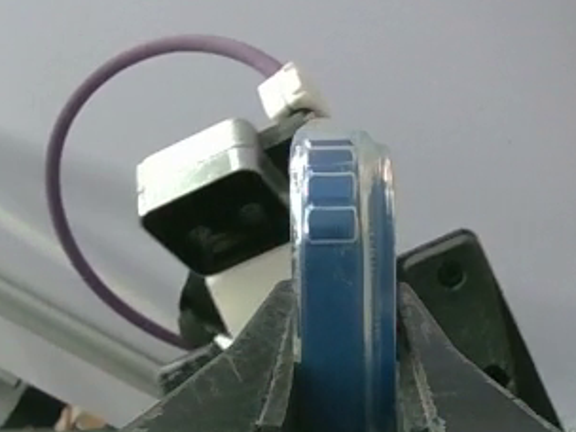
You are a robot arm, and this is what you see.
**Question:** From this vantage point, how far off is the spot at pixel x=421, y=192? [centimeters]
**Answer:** 77.8 centimeters.

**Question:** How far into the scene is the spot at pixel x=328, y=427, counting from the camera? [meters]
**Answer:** 0.105 meters.

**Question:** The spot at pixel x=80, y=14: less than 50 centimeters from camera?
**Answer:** No.

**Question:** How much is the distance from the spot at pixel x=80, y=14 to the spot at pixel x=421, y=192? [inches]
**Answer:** 14.5 inches.

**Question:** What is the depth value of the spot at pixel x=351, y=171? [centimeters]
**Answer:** 10.9 centimeters.

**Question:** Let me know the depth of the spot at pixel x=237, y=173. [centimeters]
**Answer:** 24.8 centimeters.

